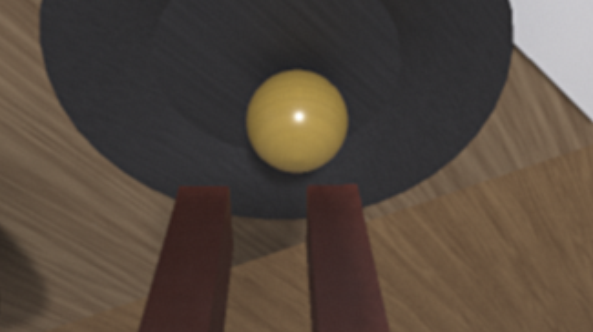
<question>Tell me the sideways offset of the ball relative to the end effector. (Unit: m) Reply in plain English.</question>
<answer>0.009 m to the right, roughly.</answer>
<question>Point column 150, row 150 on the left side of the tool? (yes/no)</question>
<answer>Yes.</answer>
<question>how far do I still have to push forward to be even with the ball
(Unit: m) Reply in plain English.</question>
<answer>Around 0.047 m to go.</answer>
